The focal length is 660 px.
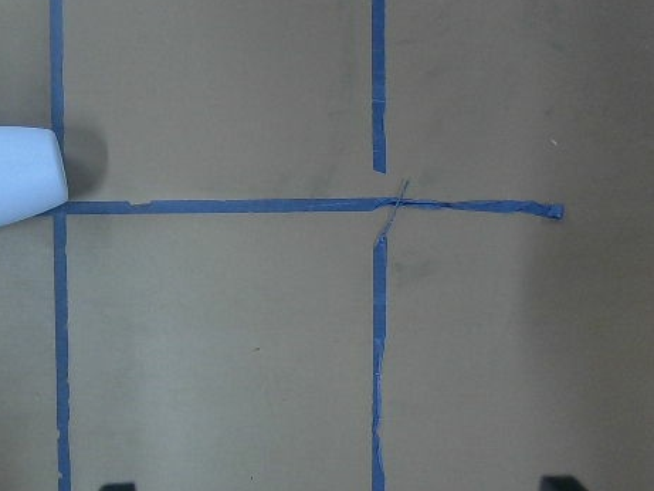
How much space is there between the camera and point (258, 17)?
1.606ft

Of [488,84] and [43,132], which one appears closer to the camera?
[43,132]

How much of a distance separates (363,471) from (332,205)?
0.205 meters

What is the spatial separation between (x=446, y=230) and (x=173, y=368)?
231 millimetres

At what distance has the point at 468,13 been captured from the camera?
49.3 centimetres

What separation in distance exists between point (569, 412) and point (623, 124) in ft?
0.714

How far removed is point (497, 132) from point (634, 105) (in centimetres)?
10.1

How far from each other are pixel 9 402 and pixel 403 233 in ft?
1.085

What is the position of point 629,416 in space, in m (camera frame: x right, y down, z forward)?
(0.227, 0.129, 0.508)

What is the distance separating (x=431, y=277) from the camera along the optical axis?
1.641 ft

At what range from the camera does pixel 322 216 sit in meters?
0.496

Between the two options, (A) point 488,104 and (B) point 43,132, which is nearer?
(B) point 43,132

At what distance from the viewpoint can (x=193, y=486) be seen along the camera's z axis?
1.644 feet

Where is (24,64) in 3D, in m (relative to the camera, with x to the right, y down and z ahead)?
(-0.228, -0.137, 0.487)

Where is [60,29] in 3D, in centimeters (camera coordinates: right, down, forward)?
(-20.0, -16.3, 48.6)

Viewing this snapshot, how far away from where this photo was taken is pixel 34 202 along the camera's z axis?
0.453 metres

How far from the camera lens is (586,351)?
0.505 m

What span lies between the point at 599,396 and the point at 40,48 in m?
0.496

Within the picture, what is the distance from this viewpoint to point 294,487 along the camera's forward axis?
0.503 meters

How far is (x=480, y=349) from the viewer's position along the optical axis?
503 mm

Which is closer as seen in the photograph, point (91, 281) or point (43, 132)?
point (43, 132)
